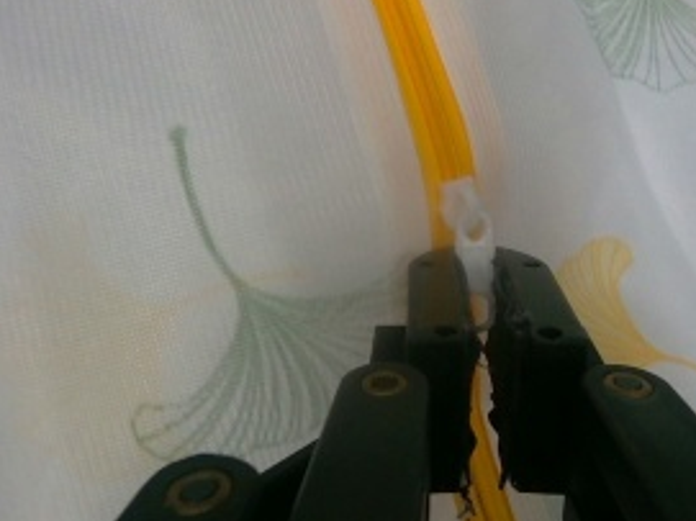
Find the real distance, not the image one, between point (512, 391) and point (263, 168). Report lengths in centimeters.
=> 8.3
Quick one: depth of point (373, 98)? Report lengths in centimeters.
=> 13.7
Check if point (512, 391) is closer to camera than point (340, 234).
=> Yes
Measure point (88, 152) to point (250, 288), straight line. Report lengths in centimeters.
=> 4.7
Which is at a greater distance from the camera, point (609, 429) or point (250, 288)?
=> point (250, 288)
